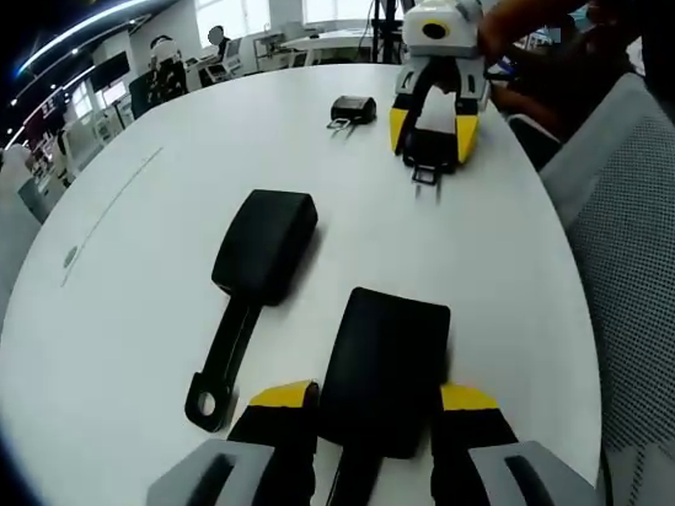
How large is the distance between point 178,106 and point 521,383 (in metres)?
0.852

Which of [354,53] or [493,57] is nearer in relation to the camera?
[493,57]

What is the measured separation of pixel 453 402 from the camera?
0.081 meters

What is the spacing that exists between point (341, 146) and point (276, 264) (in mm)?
166

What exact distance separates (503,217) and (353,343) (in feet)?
0.530

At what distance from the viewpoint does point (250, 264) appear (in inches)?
5.69

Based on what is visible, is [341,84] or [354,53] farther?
[354,53]

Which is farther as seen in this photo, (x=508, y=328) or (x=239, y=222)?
(x=239, y=222)

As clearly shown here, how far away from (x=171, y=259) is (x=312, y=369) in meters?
0.150

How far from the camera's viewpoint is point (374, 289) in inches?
6.11

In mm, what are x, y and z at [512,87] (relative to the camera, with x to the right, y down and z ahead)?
(604, -613, 641)

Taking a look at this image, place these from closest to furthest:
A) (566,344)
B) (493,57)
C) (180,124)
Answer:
(566,344) → (493,57) → (180,124)

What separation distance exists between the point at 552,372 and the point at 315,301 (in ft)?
0.511

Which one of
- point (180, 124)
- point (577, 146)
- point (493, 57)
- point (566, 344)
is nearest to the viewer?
point (566, 344)

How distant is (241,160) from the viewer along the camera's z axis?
0.869 ft

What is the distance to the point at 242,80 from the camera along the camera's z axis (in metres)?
0.587

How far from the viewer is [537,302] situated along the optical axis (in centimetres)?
13.4

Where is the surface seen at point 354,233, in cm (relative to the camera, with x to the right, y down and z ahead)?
(1.2, -1.3, 18.3)

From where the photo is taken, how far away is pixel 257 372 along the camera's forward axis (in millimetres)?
131

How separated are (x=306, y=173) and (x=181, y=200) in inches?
5.42

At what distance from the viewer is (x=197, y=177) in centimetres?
25.8

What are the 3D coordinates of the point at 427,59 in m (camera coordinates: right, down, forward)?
(0.092, -0.218, 0.219)

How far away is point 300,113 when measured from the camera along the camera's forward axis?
0.329 metres
